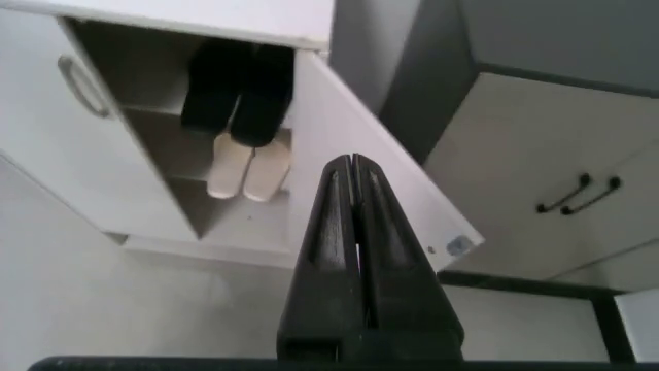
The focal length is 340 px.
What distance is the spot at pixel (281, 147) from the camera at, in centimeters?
73.9
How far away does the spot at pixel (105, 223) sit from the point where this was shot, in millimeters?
917
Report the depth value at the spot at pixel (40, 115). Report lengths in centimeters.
53.5
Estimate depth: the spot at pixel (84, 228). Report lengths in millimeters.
1069
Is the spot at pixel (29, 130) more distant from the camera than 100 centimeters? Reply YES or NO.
NO
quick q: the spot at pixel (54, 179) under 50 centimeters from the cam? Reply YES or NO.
NO
